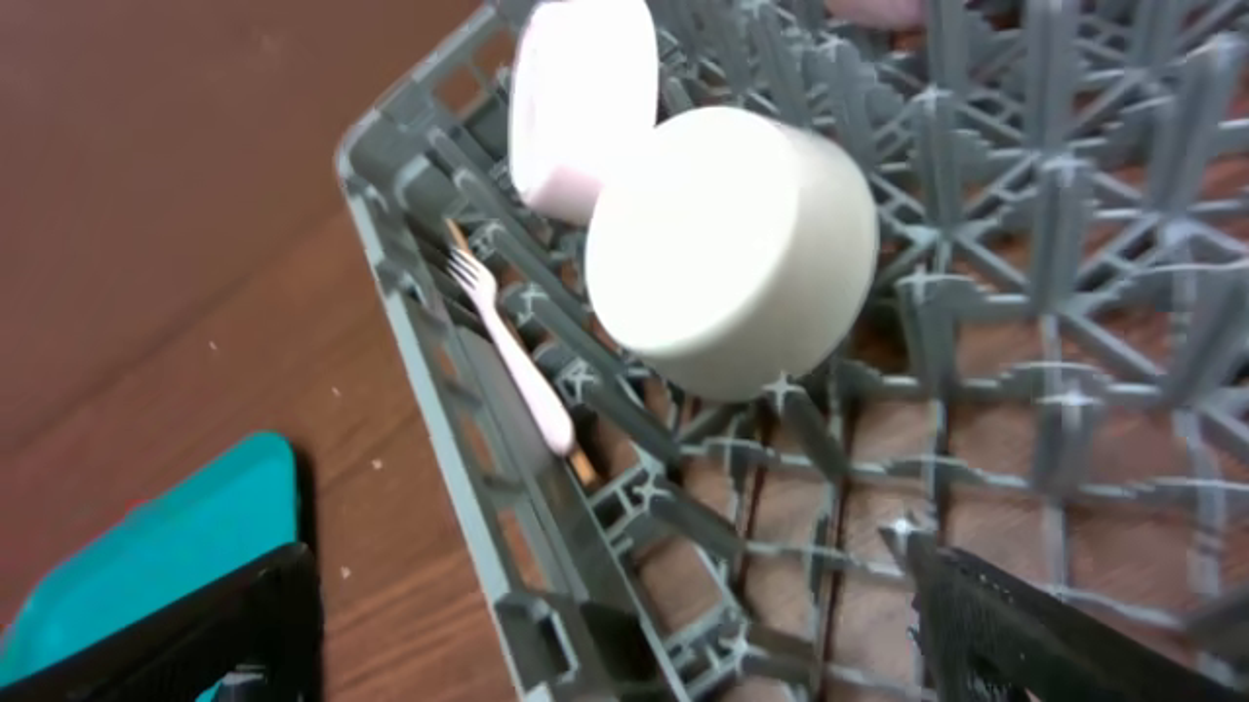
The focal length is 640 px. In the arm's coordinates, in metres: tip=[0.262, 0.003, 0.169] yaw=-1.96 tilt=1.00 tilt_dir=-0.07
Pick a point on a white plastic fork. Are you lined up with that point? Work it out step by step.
White plastic fork: pixel (512, 351)
Going straight down, the gripper lands at: (808, 639)
Gap right in the image ≈ -0.136 m
Gap up in the image ≈ 0.142 m
Image right, in the arm's axes = (cos(yaw), sin(yaw)) = (cos(-1.96), sin(-1.96)) = (-0.379, -0.925)
Image up, in the arm's axes = (-sin(yaw), cos(yaw)) = (0.925, -0.379)
Move = gap right · image right + gap up · image up = -0.136 · (-0.379, -0.925) + 0.142 · (0.925, -0.379) = (0.183, 0.072) m
Goal = tip + move = (0.262, 0.003) + (0.183, 0.072) = (0.445, 0.075) m
Distance to move = √(0.183² + 0.072²) = 0.197 m
Lined up (within 0.02 m)? 0.197 ≥ 0.02, so no
